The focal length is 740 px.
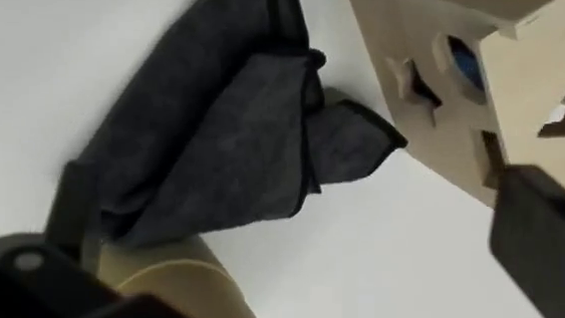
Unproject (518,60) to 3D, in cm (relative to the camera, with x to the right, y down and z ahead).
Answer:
(10.0, -4.3, 34.0)

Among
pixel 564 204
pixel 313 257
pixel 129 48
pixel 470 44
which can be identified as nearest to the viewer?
pixel 564 204

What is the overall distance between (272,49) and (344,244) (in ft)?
0.566

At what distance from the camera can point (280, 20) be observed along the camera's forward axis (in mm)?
399

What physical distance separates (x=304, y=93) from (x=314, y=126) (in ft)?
0.084

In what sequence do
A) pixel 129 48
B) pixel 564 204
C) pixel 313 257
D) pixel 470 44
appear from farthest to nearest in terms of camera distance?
pixel 313 257 → pixel 129 48 → pixel 470 44 → pixel 564 204

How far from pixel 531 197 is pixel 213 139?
253 mm

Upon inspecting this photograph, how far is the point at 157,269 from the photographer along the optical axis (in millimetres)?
401

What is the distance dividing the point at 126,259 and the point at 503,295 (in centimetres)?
32.0

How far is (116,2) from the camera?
0.381 meters

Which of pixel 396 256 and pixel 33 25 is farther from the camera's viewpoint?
pixel 396 256

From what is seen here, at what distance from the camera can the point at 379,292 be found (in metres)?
0.550

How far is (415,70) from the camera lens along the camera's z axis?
0.437 meters

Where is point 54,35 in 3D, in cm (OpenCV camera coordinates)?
(-12.0, -6.5, 37.3)

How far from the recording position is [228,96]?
1.276 ft

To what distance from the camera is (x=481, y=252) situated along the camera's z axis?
57.6cm

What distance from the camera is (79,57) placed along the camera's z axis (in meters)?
0.384

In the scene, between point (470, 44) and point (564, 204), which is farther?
point (470, 44)

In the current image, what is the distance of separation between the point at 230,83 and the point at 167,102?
0.037 metres

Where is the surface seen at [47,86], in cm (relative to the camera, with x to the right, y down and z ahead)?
(-12.6, -3.9, 38.2)

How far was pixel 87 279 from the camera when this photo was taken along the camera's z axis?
109 mm

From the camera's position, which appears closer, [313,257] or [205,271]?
[205,271]

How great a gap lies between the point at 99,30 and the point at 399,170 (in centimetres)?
22.8
